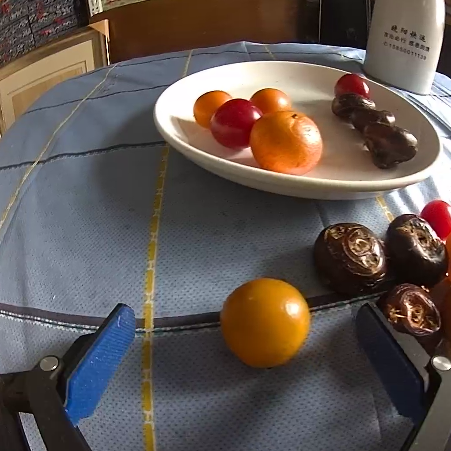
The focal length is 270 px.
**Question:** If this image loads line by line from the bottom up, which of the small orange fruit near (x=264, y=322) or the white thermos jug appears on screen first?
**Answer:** The small orange fruit

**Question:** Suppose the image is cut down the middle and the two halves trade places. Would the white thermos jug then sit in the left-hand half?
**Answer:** Yes

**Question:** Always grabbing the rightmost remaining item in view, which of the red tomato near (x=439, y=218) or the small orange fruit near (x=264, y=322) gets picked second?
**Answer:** The small orange fruit

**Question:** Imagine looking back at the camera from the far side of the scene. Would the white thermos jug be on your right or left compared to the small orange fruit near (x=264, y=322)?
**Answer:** Left

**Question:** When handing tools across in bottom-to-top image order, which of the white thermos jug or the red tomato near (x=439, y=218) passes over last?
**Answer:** The white thermos jug

